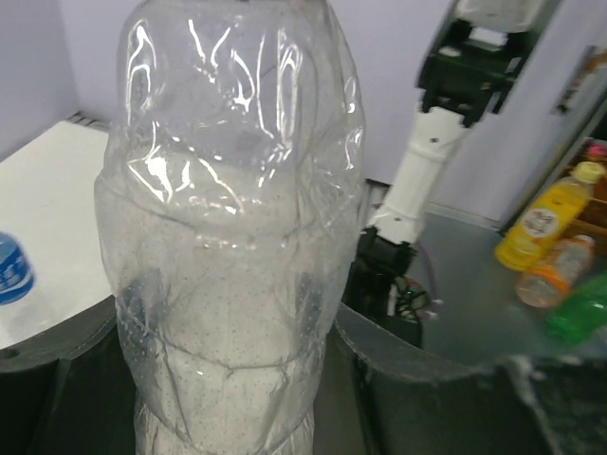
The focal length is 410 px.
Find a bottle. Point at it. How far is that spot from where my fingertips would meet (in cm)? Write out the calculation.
Where the fingertips would meet: at (229, 279), depth ≈ 14.9 cm
Bottle: at (528, 241), depth ≈ 70.5 cm
Ahead = object depth - fingertip depth = 70.5 - 14.9 = 55.6 cm
Right of the fingertips ≈ 50.0 cm
Down from the fingertips ≈ -0.2 cm
Distance = sqrt(ahead^2 + right^2 + down^2) = sqrt(55.6^2 + 50.0^2 + (-0.2)^2) = 74.8 cm
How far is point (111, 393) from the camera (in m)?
0.09
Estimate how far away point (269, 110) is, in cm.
8.4
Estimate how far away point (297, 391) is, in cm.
9.6
